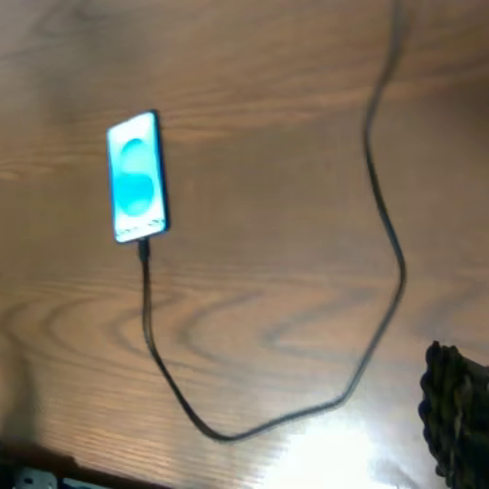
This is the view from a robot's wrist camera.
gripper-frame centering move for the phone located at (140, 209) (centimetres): left: 6 / down: 11
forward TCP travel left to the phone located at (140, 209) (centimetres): 42
